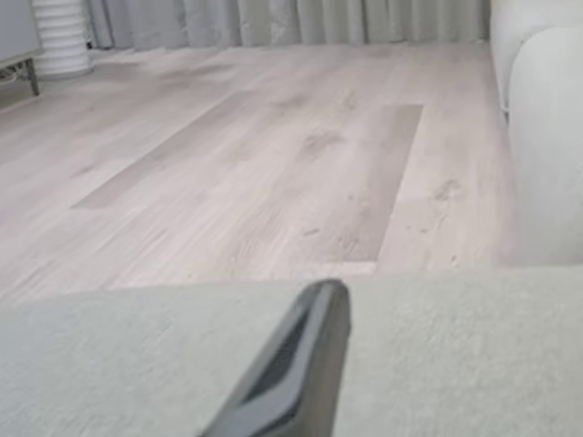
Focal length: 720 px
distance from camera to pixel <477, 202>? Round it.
150 cm
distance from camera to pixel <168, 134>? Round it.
226 cm
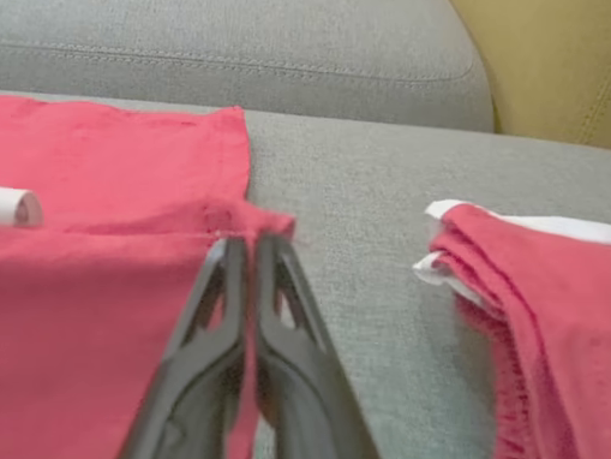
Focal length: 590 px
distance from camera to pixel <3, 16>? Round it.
44 cm
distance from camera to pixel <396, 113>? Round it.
47 cm
